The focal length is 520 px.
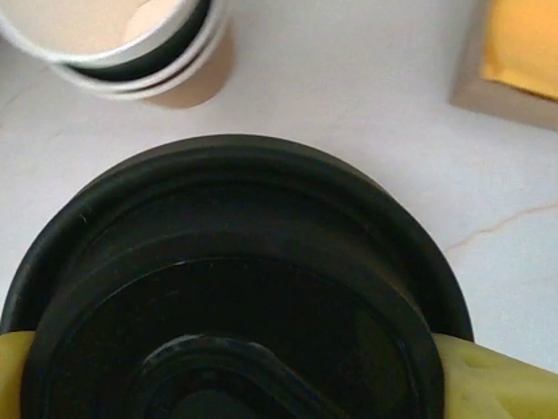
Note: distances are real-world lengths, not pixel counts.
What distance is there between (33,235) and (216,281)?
0.283m

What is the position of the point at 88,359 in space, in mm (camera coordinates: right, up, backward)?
(-29, -23, -77)

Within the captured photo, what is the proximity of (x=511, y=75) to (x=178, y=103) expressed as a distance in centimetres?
16.6

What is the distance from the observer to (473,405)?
7.7 cm

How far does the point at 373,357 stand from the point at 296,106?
237mm

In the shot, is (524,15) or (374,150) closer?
(524,15)

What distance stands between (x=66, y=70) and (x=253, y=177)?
0.503 feet

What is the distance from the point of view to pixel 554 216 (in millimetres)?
291

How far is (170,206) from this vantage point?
8.3 cm

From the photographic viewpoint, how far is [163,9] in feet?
0.921

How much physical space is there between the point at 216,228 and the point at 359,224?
2.8 centimetres

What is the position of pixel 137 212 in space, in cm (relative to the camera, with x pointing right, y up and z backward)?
(-2.4, -0.1, -8.6)

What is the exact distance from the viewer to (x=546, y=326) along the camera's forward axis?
0.291 metres

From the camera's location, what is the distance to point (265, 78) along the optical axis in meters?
0.305

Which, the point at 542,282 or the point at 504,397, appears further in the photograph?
the point at 542,282

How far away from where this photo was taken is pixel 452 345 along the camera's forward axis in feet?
0.301

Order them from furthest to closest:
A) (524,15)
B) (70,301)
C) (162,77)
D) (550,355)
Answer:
(550,355), (524,15), (162,77), (70,301)

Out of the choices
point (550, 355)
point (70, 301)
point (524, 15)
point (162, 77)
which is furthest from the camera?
point (550, 355)

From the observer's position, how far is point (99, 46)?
0.835ft

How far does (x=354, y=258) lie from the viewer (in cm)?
7.7

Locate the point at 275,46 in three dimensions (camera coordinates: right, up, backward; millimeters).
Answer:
(-2, 97, -305)

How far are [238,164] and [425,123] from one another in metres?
0.233
